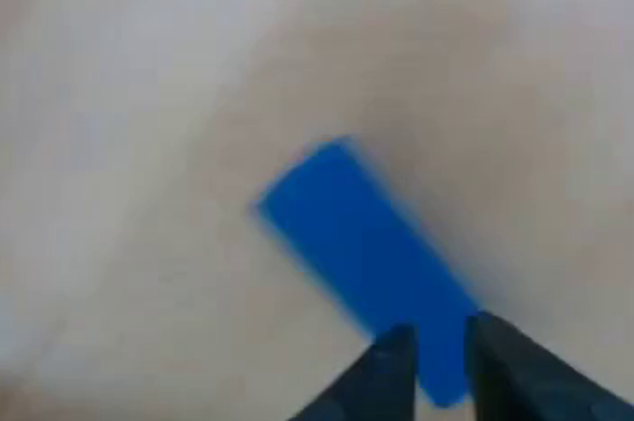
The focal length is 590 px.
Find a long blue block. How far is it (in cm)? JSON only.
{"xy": [327, 205], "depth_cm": 13.4}
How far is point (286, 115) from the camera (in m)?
0.142
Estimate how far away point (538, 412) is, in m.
0.067
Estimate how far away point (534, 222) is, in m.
0.154
